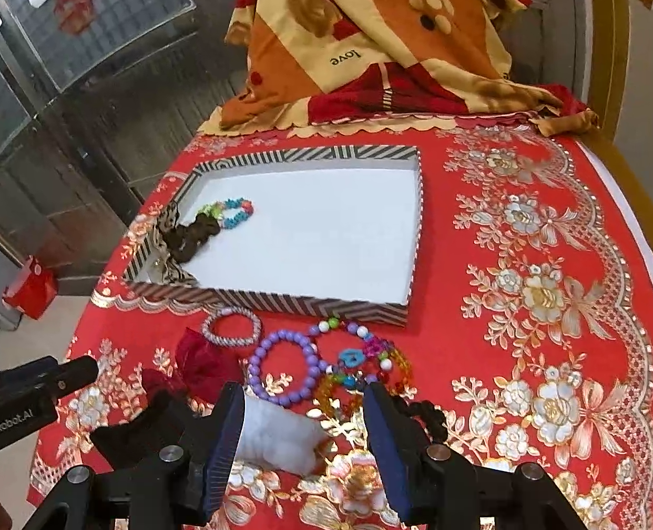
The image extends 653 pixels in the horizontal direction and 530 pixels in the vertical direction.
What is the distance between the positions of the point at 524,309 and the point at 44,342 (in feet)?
8.062

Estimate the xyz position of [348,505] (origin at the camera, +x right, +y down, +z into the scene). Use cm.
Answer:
(2.0, 16.9, 18.4)

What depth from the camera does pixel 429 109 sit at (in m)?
0.485

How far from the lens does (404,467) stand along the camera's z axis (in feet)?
0.209

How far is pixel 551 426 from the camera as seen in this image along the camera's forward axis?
185mm

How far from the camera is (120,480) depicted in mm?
56

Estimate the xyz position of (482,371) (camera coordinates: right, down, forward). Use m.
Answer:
(0.127, 0.081, 0.229)

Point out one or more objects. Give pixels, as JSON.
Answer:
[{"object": "white fuzzy band", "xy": [276, 438]}]

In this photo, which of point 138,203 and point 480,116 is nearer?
point 480,116

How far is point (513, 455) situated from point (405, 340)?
0.132 meters

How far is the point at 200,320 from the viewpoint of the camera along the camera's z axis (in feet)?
1.037

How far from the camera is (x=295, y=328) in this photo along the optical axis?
287 mm

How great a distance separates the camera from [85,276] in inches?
69.01

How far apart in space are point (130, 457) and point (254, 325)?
6.56 inches

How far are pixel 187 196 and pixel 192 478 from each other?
44.8 centimetres

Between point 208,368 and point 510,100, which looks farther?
point 510,100

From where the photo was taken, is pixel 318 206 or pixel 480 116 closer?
pixel 318 206

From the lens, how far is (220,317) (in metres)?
0.312
